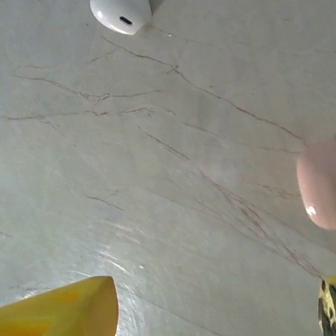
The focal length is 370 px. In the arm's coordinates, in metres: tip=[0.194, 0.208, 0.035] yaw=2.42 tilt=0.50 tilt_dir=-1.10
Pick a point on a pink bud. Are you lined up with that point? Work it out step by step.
Pink bud: at (331, 185)
Going straight down, the gripper lands at: (253, 248)
Gap right in the image ≈ 0.022 m
Gap up in the image ≈ 0.025 m
Image right, in the arm's axes = (cos(yaw), sin(yaw)) = (cos(2.42), sin(2.42)) = (-0.751, 0.661)
Image up, in the arm's axes = (-sin(yaw), cos(yaw)) = (-0.661, -0.751)
Move = gap right · image right + gap up · image up = 0.022 · (-0.751, 0.661) + 0.025 · (-0.661, -0.751) = (-0.033, -0.004) m
Target = tip + move = (0.194, 0.208) + (-0.033, -0.004) = (0.161, 0.204) m
Length of the move = √((-0.033)² + (-0.004)²) = 0.033 m
Lined up (within 0.02 m)? 0.033 ≥ 0.02, so no
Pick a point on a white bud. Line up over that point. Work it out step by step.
White bud: at (123, 1)
Going straight down, the gripper lands at: (253, 248)
Gap right in the image ≈ -0.034 m
Gap up in the image ≈ 0.071 m
Image right, in the arm's axes = (cos(yaw), sin(yaw)) = (cos(2.42), sin(2.42)) = (-0.751, 0.661)
Image up, in the arm's axes = (-sin(yaw), cos(yaw)) = (-0.661, -0.751)
Move = gap right · image right + gap up · image up = -0.034 · (-0.751, 0.661) + 0.071 · (-0.661, -0.751) = (-0.021, -0.076) m
Target = tip + move = (0.194, 0.208) + (-0.021, -0.076) = (0.173, 0.132) m
Length of the move = √((-0.021)² + (-0.076)²) = 0.079 m
Already lined up (within 0.02 m)? 0.079 ≥ 0.02, so no
